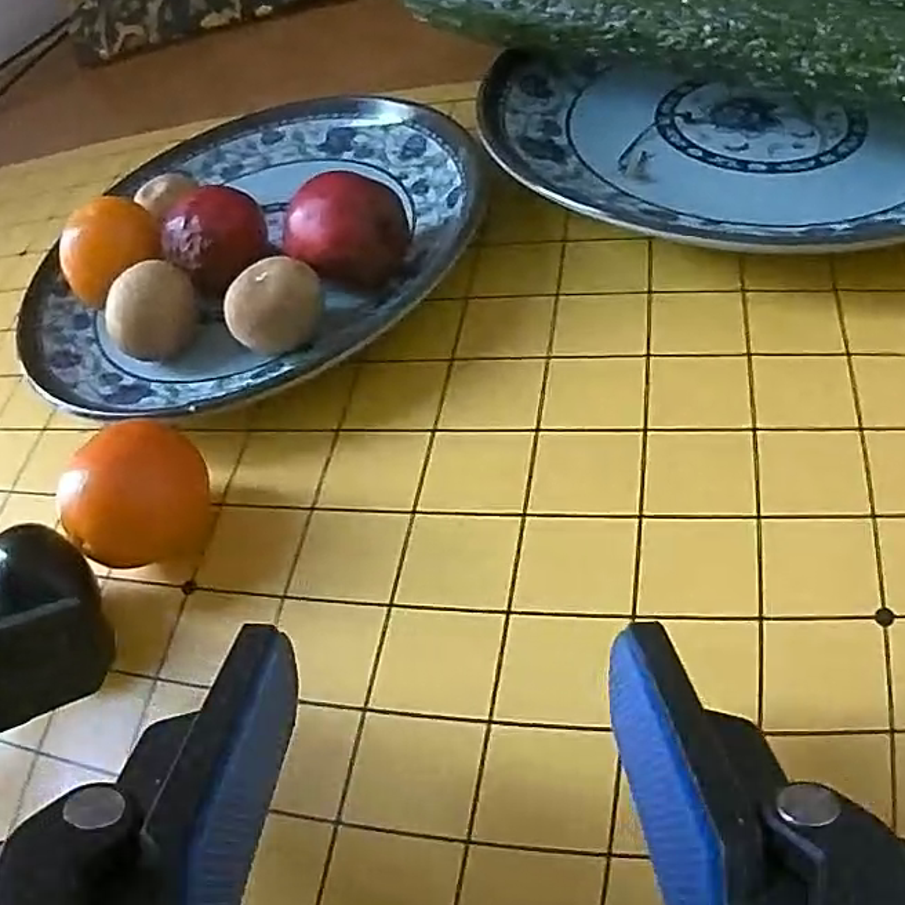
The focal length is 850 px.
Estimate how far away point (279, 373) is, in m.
0.188
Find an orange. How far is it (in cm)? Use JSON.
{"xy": [137, 486], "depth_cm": 16.1}
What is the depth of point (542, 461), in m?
0.176
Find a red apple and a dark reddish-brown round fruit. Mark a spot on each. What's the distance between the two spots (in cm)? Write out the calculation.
Red apple: at (344, 224), depth ≈ 20.0 cm
Dark reddish-brown round fruit: at (214, 231), depth ≈ 21.3 cm
Difference in the image plane ≈ 3.7 cm
Depth difference = 21.3 - 20.0 = 1.3 cm
Total distance = √(difference in the image plane² + depth difference²) = √(3.7² + 1.3²) = 3.9 cm
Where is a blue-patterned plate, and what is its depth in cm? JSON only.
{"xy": [413, 149], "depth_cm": 25.6}
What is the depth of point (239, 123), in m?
0.282
